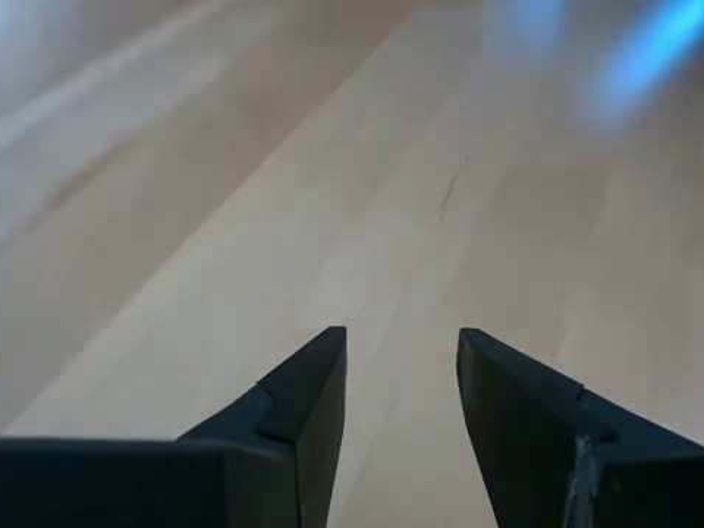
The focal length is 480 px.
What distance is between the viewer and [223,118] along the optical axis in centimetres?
21.7

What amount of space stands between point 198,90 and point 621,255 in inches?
8.33

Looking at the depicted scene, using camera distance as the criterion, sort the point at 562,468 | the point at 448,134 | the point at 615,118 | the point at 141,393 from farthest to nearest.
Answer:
the point at 615,118 → the point at 448,134 → the point at 141,393 → the point at 562,468

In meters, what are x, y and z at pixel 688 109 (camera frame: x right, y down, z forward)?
(0.208, -0.096, 0.295)

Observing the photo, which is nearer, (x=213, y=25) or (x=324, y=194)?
(x=324, y=194)

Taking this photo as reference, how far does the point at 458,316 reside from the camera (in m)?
0.187

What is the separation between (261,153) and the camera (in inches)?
8.29

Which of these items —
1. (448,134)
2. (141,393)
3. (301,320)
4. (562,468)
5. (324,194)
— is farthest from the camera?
(448,134)

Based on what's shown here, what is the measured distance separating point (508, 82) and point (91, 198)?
8.88 inches

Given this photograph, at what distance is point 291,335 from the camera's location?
169mm

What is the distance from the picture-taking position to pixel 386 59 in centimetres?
26.4

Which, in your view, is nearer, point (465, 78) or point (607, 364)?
point (607, 364)

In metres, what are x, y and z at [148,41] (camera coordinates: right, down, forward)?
(-0.101, -0.110, 0.234)

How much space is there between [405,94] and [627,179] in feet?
0.406

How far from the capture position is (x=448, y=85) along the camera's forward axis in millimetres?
262

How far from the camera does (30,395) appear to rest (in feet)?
0.468

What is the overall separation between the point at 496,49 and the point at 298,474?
294mm

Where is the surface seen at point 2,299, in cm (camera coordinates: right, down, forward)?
(-11.7, 1.2, 15.6)

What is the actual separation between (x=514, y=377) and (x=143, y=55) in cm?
23.1

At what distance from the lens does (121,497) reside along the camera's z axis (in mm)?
35

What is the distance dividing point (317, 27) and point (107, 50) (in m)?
0.110

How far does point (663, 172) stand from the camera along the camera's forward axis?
25.8cm

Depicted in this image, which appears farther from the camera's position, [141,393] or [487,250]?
[487,250]
